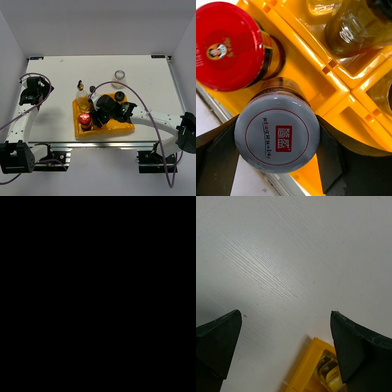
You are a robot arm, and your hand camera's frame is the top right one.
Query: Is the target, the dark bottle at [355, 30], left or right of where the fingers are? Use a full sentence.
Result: Relative to the end effector, the dark bottle at [355, 30] falls on the right.
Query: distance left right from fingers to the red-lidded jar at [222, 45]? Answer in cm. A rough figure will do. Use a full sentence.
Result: Compared with the fingertips, the red-lidded jar at [222, 45] sits off to the side by 4 cm left.
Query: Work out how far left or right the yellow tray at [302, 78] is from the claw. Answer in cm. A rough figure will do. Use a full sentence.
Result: The side-to-side move that centers the gripper on the yellow tray at [302, 78] is 3 cm right.
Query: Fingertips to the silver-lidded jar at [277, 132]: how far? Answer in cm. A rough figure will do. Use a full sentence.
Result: The distance from the fingertips to the silver-lidded jar at [277, 132] is 4 cm.
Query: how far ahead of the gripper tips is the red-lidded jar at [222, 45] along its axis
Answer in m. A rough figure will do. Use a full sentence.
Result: The approach depth from the fingertips to the red-lidded jar at [222, 45] is about 0.02 m.
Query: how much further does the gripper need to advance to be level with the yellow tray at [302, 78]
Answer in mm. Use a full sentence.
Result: Along the tool axis, the yellow tray at [302, 78] sits beyond the tool tip by 99 mm.
